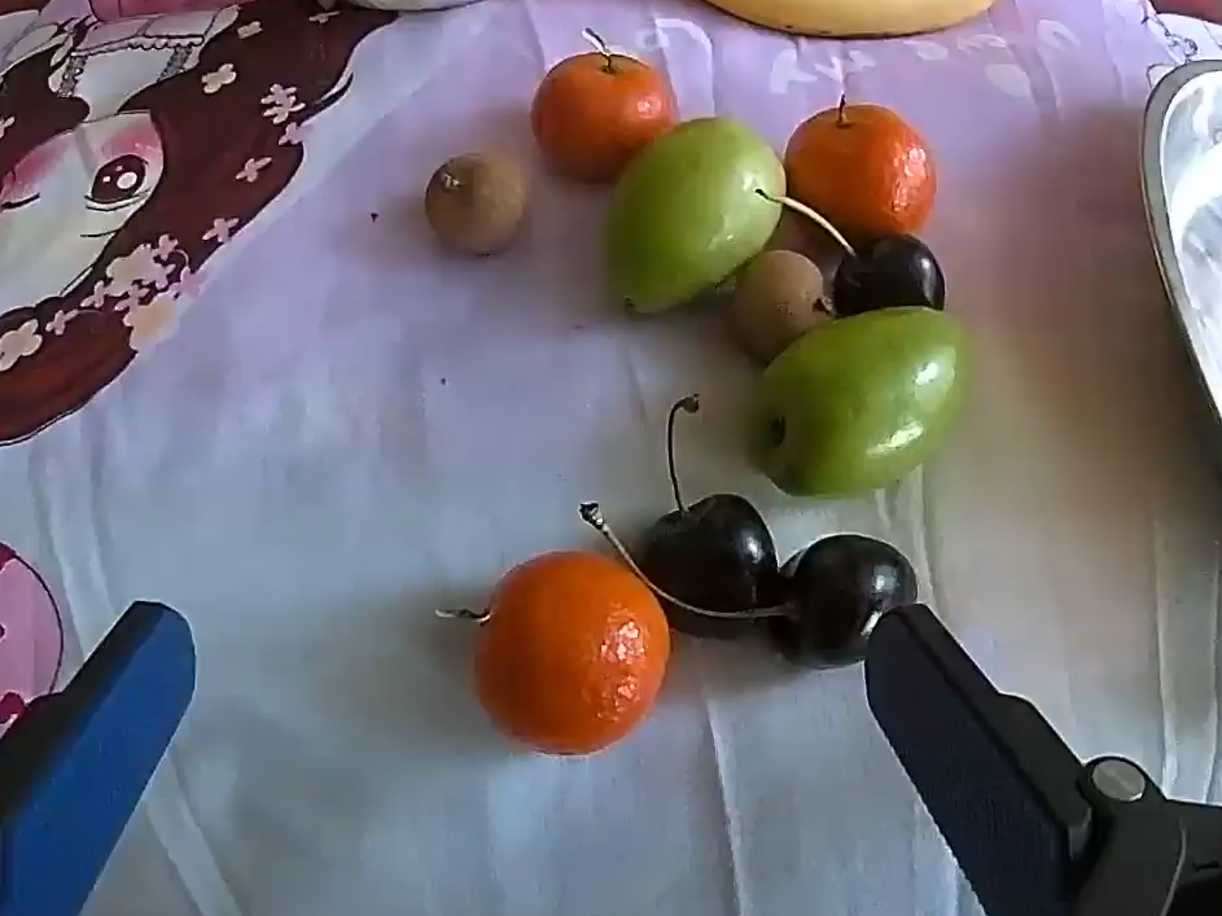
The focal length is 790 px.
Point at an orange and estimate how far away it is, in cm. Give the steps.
Position in the image: (576, 640)
Endpoints: (484, 625), (660, 683)
Apparent span = √((660 - 484)² + (683 - 625)²) = 185 px
True span ≈ 3.2 cm
Depth = focal length · true span / apparent span = 790 · 3.2 / 185 = 13.7 cm
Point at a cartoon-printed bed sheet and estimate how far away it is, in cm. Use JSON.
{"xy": [64, 302], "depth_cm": 20.8}
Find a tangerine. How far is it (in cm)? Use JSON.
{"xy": [596, 109], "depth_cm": 19.4}
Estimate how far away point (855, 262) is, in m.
0.178
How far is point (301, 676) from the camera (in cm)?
15.4
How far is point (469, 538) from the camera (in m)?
0.167
